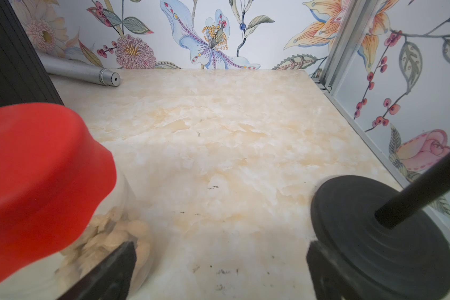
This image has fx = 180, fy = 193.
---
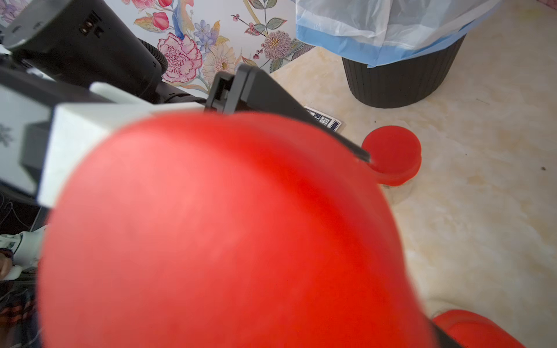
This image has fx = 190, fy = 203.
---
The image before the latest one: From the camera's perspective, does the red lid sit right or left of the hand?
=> left
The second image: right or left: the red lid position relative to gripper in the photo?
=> right
